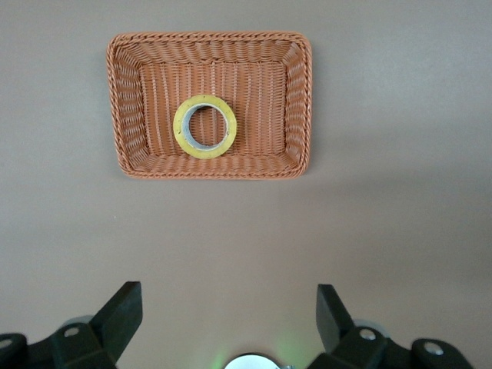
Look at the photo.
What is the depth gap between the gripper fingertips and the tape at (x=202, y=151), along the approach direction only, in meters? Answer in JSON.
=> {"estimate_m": 0.381}
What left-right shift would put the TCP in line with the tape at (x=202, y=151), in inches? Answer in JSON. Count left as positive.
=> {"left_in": 2.9}
